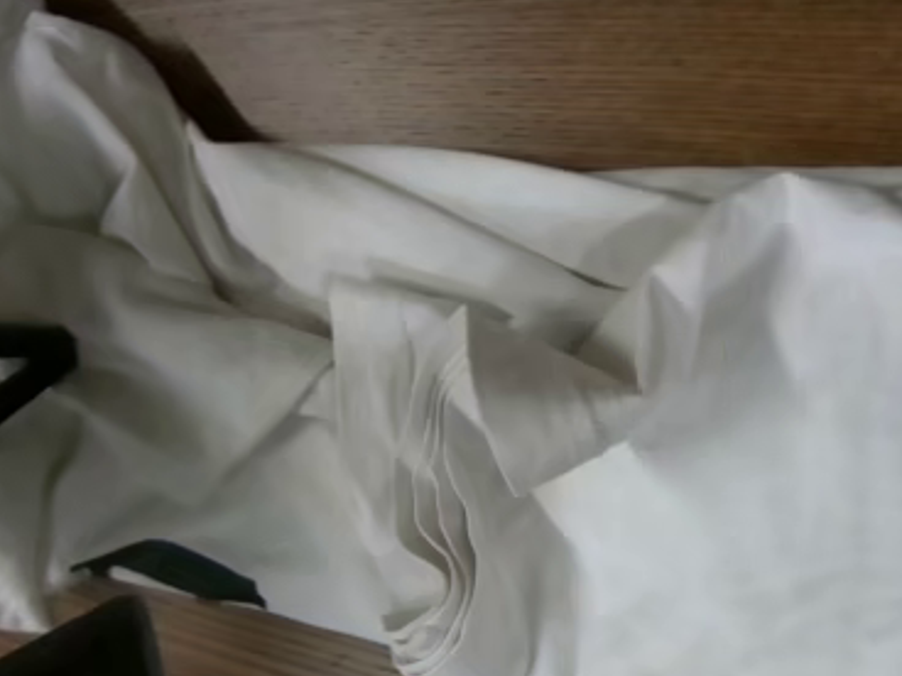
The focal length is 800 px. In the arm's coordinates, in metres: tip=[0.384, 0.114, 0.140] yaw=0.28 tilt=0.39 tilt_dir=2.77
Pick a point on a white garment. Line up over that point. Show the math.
White garment: pixel (604, 432)
Where the gripper would land: (707, 388)
Offset right in the picture ≈ -0.023 m
Offset up in the picture ≈ -0.009 m
Picture right, in the arm's axes = (cos(yaw), sin(yaw)) = (cos(0.28), sin(0.28)) = (0.961, 0.276)
Picture up, in the arm's axes = (-sin(yaw), cos(yaw)) = (-0.276, 0.961)
Move = offset right × picture right + offset up × picture up = -0.023 × (0.961, 0.276) + (-0.009) × (-0.276, 0.961) = (-0.020, -0.015) m
New position = tip + move = (0.384, 0.114) + (-0.020, -0.015) = (0.364, 0.099) m
Length of the move = √((-0.020)² + (-0.015)²) = 0.025 m
Lined up before moving (within 0.02 m)? 0.025 ≥ 0.02, so no
